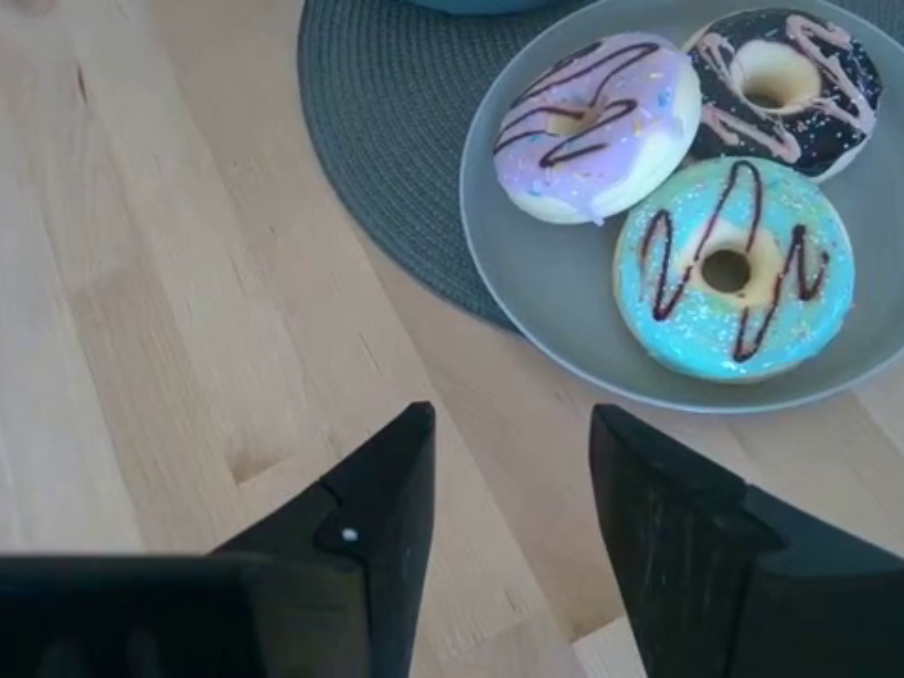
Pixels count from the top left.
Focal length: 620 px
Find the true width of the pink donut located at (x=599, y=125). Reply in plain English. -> Roughly 8.0 centimeters.
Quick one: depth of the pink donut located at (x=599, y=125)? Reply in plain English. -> It's about 22.3 centimeters away.
